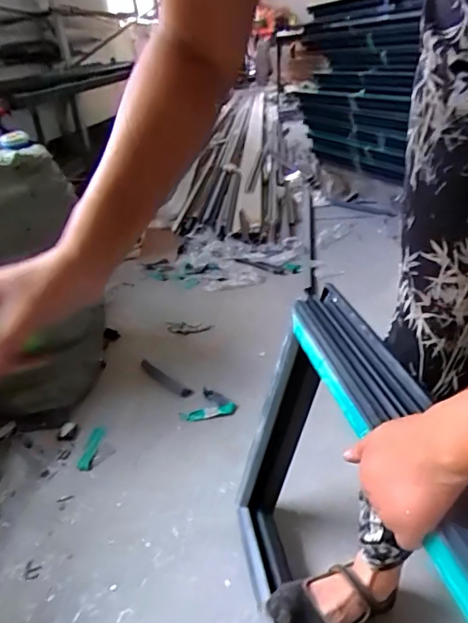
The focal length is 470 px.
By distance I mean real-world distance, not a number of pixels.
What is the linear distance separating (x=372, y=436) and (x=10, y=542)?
2.713 feet

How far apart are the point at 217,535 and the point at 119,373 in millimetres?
626

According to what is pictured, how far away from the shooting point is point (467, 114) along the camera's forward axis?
424mm

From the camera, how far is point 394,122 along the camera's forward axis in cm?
172.9

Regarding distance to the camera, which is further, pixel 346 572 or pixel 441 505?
pixel 346 572

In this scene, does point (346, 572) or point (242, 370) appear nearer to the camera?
point (346, 572)

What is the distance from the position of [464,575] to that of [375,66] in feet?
6.143

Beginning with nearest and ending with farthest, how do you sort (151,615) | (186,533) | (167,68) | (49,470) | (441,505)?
(441,505) < (167,68) < (151,615) < (186,533) < (49,470)

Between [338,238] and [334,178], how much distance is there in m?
0.606

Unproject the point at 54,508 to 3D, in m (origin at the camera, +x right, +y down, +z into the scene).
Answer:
(-0.378, 0.417, 0.999)

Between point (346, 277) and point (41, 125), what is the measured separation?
1.907 metres

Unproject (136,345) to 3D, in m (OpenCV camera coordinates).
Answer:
(-0.306, 0.108, 1.492)

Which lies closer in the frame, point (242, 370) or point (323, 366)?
point (323, 366)

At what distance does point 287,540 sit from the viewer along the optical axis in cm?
84.4

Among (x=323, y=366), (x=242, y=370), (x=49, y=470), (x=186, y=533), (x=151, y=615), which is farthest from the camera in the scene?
(x=242, y=370)

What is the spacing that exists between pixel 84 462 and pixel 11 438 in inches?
9.32

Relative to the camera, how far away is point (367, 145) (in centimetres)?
185.5

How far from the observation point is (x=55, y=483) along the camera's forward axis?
3.470 feet

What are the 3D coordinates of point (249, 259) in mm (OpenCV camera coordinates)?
(62, -214, 1928)

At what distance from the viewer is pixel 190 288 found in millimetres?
1829

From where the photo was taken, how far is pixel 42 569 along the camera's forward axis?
0.879 meters

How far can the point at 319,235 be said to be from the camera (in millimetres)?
2120

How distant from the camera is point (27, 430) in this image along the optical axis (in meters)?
1.218
